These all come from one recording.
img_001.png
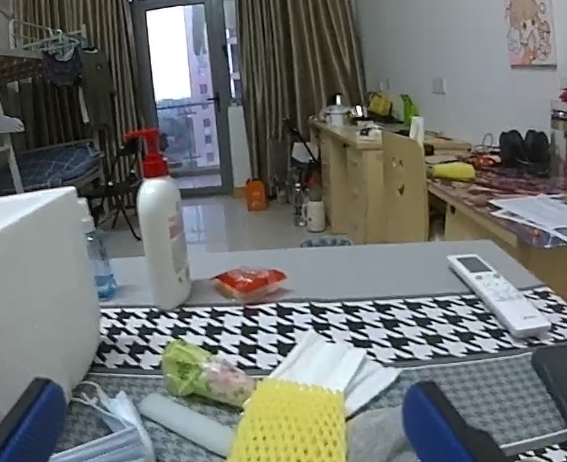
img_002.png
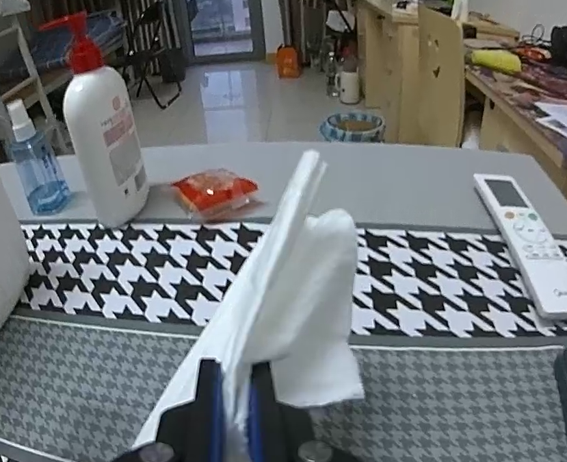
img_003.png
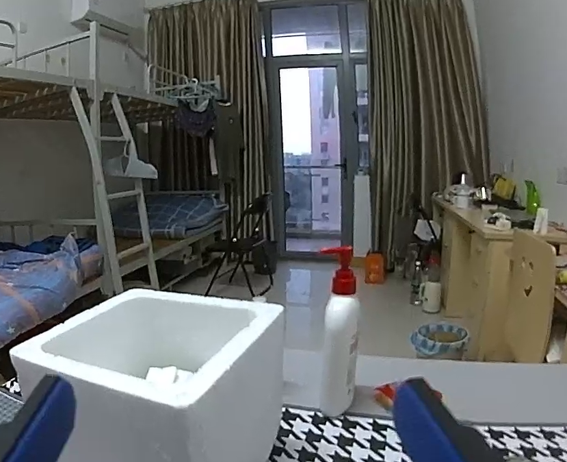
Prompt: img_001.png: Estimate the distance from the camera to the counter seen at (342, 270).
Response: 0.54 meters.

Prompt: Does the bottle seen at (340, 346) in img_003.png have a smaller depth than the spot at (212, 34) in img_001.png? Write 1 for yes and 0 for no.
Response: 1

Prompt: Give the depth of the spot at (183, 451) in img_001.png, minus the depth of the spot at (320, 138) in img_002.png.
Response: -2.01 meters.

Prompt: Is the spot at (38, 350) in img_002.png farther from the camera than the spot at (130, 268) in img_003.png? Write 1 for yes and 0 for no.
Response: 0

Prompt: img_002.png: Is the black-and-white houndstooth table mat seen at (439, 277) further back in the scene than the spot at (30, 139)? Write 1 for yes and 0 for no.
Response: 0

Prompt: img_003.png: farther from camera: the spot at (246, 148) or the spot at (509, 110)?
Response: The spot at (246, 148).

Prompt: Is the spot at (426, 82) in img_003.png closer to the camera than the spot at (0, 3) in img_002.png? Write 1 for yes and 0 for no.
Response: 0

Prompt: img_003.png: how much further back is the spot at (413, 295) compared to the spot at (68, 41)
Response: 1.05 meters.

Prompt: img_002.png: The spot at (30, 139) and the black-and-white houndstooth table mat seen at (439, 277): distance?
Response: 0.40 meters.

